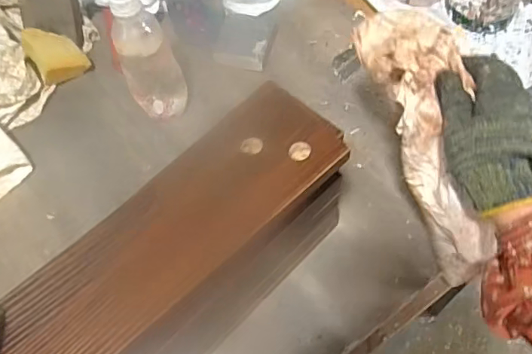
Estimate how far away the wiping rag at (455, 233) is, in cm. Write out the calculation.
Opposite edges: (387, 11), (485, 267)
Actual size ~ 26.6 cm
Size in the image = sqrt((485 - 387)**2 + (267 - 11)**2) = 274 px
Focal length ~ 480 px
Distance = focal length * actual size / size in the image = 480 * 26.6 / 274 = 46.6 cm
